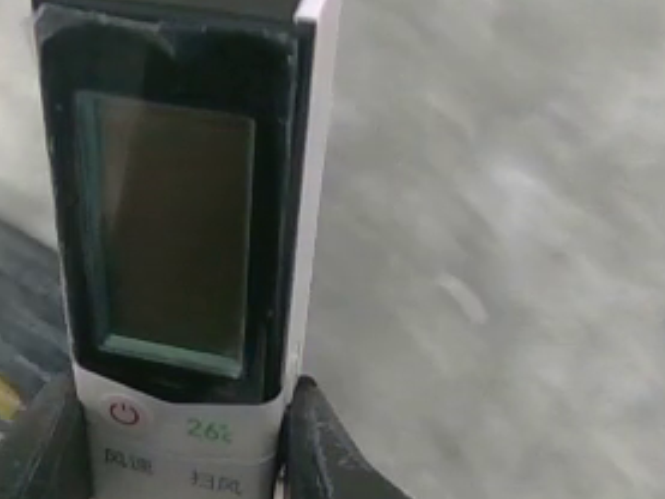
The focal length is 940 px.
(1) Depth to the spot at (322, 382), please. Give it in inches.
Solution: 11.2 inches
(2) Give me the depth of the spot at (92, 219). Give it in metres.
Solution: 0.108 metres
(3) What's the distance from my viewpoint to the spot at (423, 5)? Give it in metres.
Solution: 0.287 metres
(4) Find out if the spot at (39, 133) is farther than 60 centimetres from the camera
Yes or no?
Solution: no
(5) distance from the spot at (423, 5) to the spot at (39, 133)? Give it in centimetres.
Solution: 11.9 centimetres
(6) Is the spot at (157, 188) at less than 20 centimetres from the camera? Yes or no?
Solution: yes
